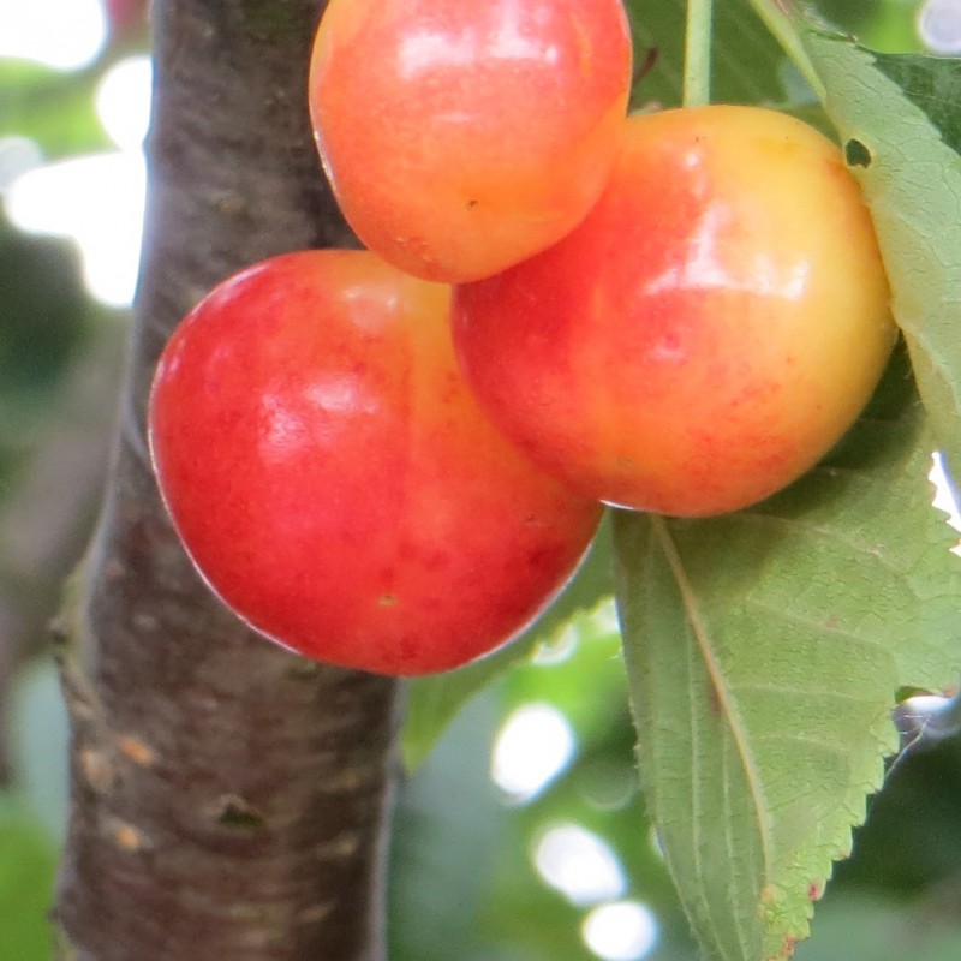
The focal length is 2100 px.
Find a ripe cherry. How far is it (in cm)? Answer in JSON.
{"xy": [351, 470], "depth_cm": 10.1}
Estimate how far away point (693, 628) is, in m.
0.10
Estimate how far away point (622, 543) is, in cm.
10.5
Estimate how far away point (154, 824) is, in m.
0.14
